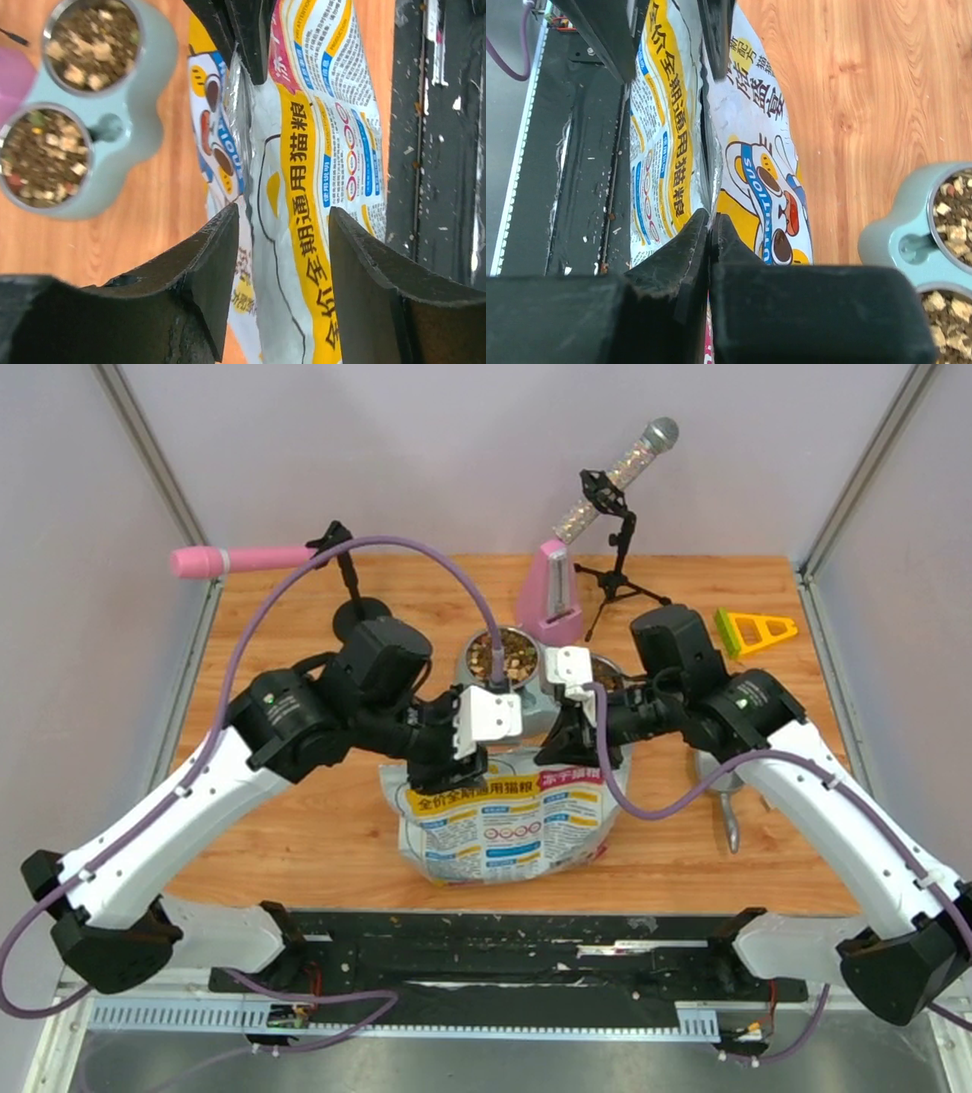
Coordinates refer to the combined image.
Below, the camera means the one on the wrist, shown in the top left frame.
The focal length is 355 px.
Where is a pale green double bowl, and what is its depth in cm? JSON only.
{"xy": [130, 126], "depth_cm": 40.9}
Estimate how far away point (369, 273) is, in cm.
8.6
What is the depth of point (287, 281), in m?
0.174
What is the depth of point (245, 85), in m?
0.155
